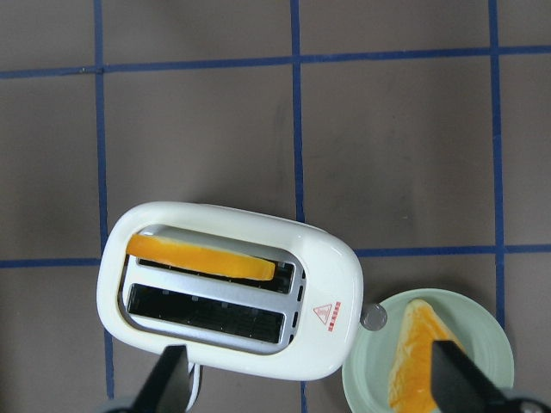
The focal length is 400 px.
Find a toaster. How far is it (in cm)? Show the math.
Pixel: (287, 326)
Endpoints: (100, 263), (359, 314)
Size in pixels = √((359 - 100)² + (314 - 263)²) = 264 px
True size ≈ 21.8 cm
Distance from the camera = focal length · true size / size in pixels = 400 · 21.8 / 264 = 33.0 cm
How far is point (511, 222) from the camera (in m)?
0.48
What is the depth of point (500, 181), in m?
0.48
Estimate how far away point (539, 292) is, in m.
0.48
